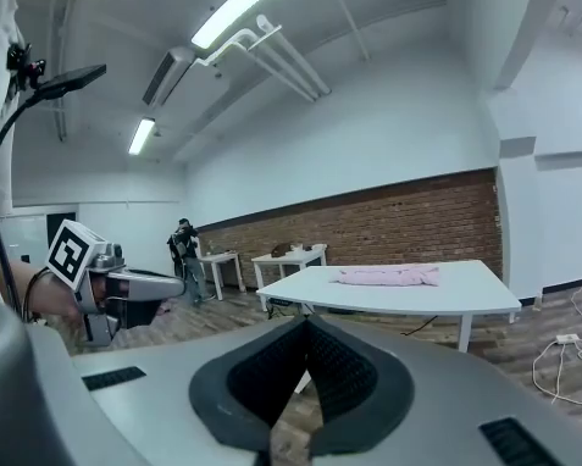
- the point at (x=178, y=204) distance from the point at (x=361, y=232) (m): 4.20
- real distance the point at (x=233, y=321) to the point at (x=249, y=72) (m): 3.29
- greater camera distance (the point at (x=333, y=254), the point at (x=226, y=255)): point at (x=226, y=255)
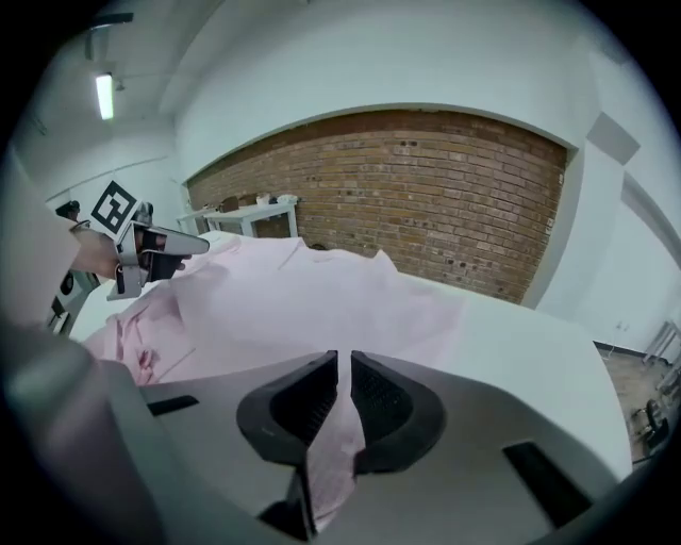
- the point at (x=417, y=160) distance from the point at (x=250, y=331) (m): 1.22
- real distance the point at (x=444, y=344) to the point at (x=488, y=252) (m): 1.21
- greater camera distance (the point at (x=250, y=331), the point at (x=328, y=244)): point at (x=328, y=244)
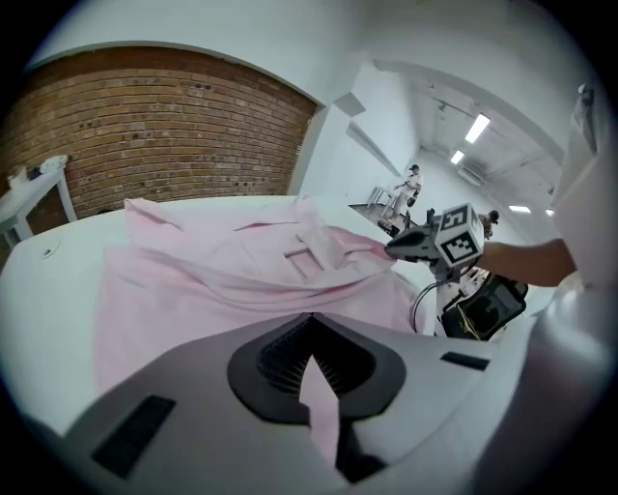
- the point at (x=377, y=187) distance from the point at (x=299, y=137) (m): 3.44
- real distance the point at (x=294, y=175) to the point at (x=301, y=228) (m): 1.52
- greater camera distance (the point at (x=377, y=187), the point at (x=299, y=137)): point at (x=377, y=187)
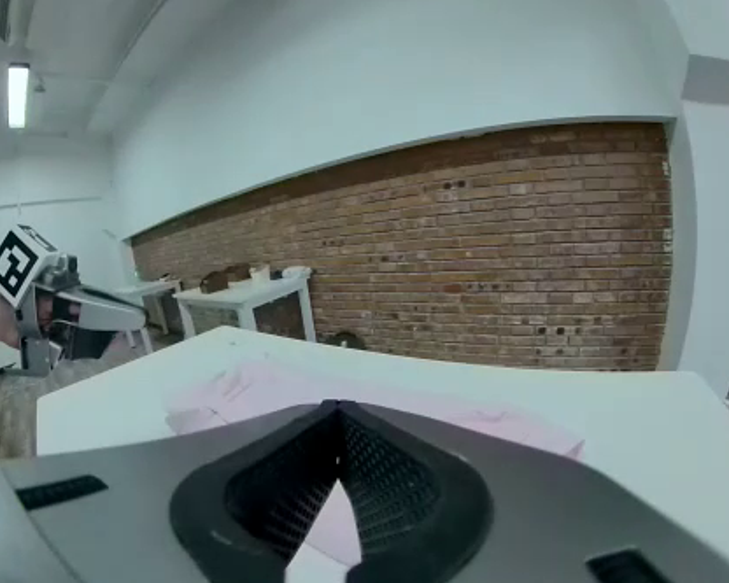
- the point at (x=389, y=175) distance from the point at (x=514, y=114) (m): 0.69
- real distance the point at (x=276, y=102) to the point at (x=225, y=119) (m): 0.52
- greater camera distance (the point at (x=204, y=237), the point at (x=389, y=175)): point at (x=204, y=237)
